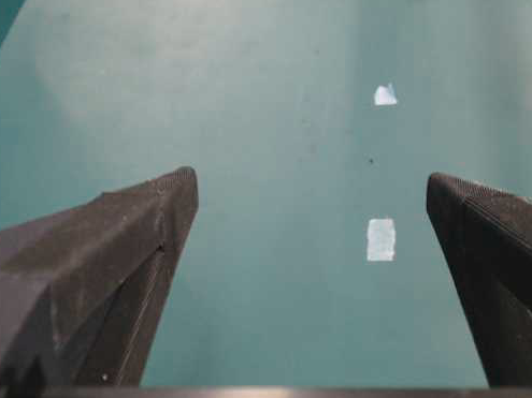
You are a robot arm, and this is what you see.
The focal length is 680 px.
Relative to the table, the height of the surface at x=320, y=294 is 0.0 centimetres.
